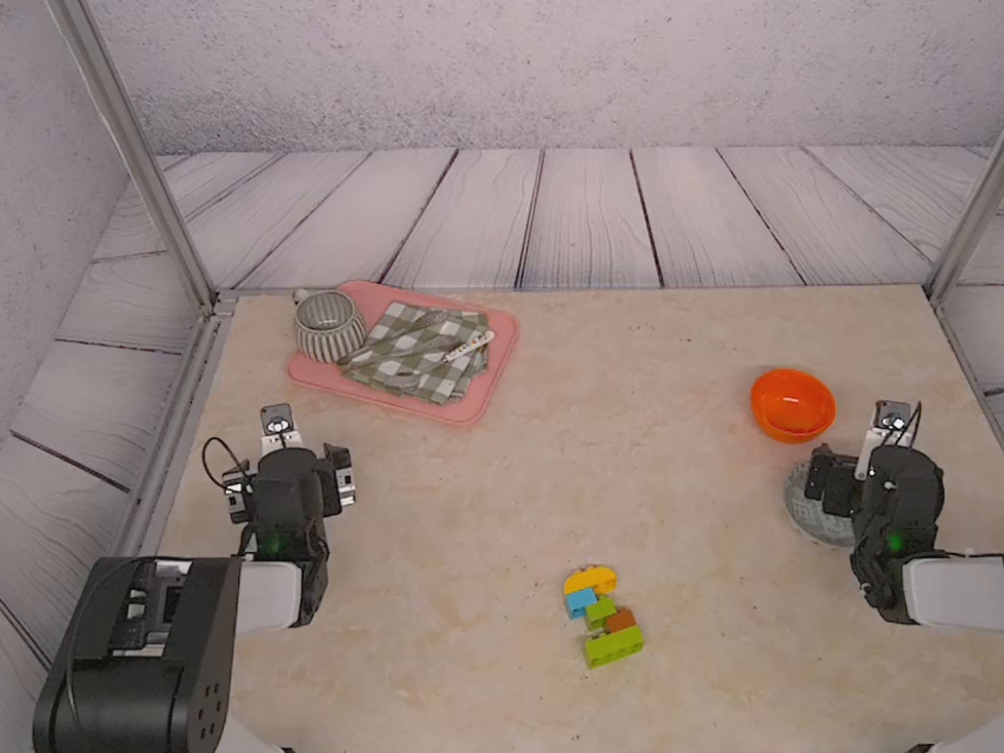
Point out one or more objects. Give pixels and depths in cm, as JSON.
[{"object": "white clip on cloth", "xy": [479, 339], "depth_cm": 114.4}, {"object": "green checked cloth", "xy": [437, 355], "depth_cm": 113.4}, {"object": "orange plastic bowl", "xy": [794, 406], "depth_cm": 105.8}, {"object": "grey ribbed cup", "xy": [332, 329], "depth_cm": 109.1}, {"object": "pink tray", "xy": [443, 358], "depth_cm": 112.9}]
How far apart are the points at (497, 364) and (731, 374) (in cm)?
34.1
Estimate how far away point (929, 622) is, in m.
0.664
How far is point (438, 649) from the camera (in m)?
0.879
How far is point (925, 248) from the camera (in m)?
1.220
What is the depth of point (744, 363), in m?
1.149
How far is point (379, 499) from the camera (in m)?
0.996
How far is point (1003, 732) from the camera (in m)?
0.561
